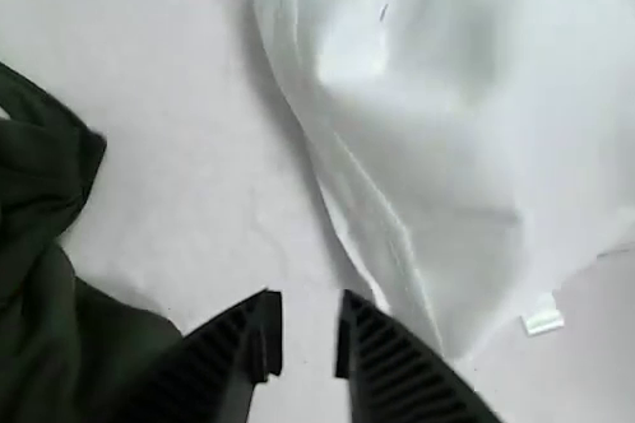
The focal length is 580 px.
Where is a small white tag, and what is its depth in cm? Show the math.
Location: (545, 317)
Edge pixels: (523, 324), (557, 308)
Apparent size = sqrt((557 - 523)^2 + (324 - 308)^2) = 38 px
Real size: about 1.4 cm
Distance from the camera = focal length * real size / apparent size = 580 * 1.4 / 38 = 21.4 cm
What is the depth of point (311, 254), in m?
0.219
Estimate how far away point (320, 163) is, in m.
0.208
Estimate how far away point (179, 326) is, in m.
0.231
